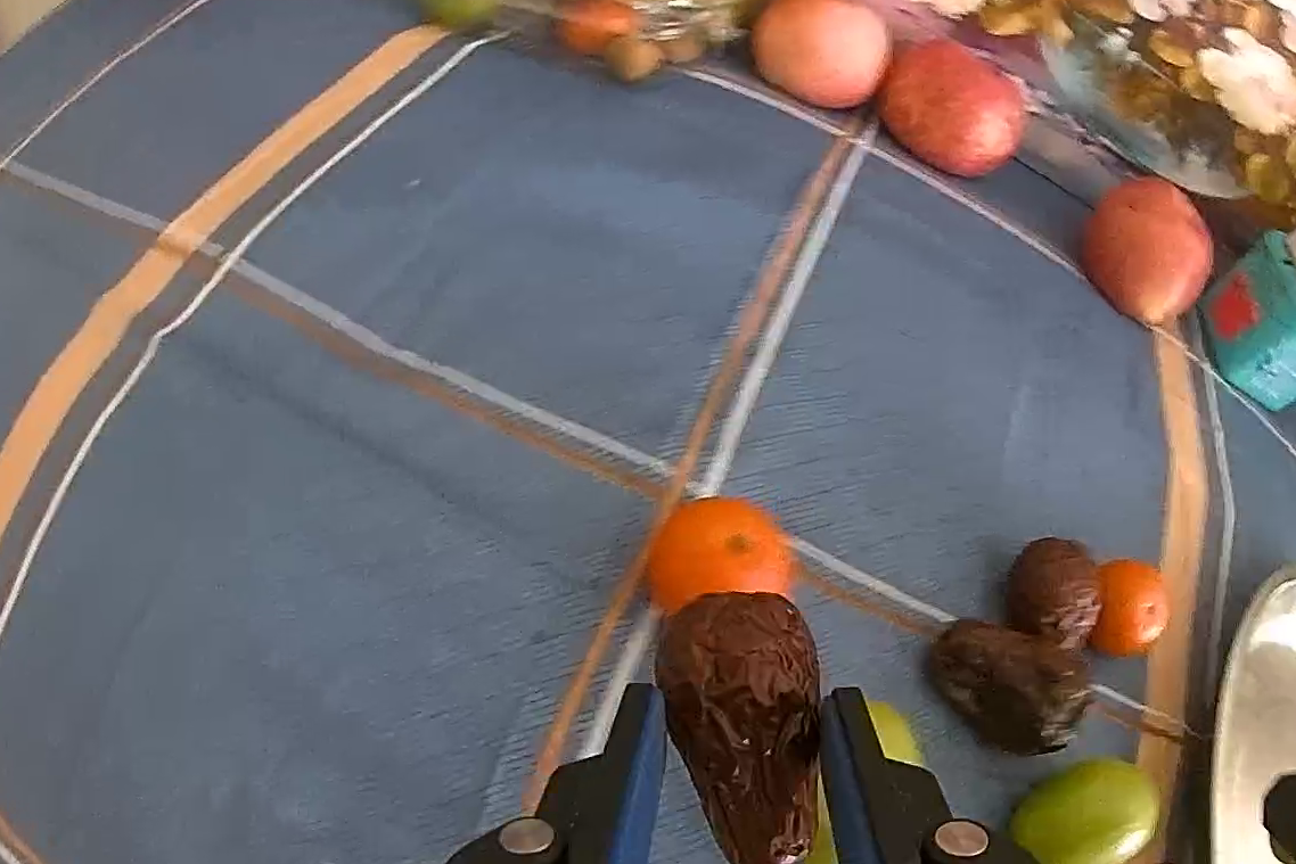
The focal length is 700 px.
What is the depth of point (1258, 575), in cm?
27.7
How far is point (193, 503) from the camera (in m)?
0.164
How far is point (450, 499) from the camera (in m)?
0.190
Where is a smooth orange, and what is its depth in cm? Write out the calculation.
Location: (719, 543)
Endpoints: (648, 561), (786, 540)
Size in the image = sqrt((786 - 648)**2 + (561 - 540)**2) = 140 px
Physical size ~ 3.7 cm
Depth = focal length * physical size / size in the image = 700 * 3.7 / 140 = 18.5 cm
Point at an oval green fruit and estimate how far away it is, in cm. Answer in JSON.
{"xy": [1085, 821], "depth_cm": 17.8}
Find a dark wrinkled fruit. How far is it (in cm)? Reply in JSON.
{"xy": [737, 672], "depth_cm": 11.5}
